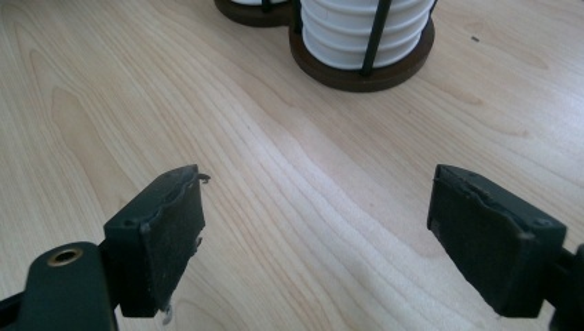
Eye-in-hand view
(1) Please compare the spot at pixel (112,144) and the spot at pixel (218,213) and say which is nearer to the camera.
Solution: the spot at pixel (218,213)
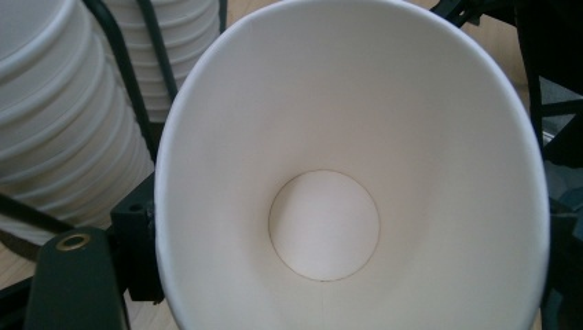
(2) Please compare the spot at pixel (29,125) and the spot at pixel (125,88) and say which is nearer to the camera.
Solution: the spot at pixel (29,125)
